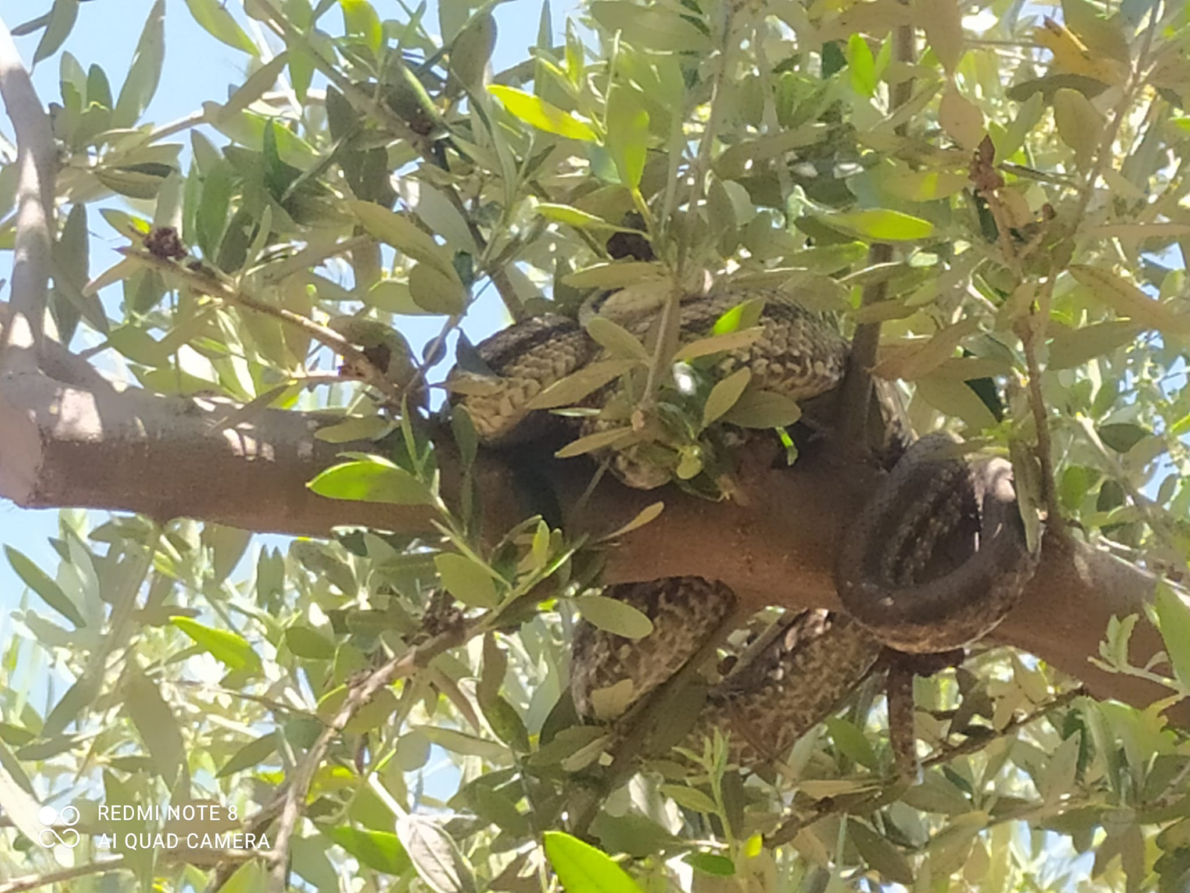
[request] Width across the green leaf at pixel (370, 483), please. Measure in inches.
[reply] Probably around 0.6 in.
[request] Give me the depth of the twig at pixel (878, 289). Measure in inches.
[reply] That's 27.9 in.
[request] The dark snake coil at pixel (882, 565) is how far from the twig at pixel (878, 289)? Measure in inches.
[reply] roughly 5.1 in
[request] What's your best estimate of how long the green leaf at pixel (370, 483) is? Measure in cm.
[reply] 4.2 cm, roughly.
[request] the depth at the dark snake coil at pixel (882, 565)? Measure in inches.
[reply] It's about 30.2 in away.
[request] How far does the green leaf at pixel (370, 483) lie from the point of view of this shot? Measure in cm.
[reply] Looks like 63.6 cm.
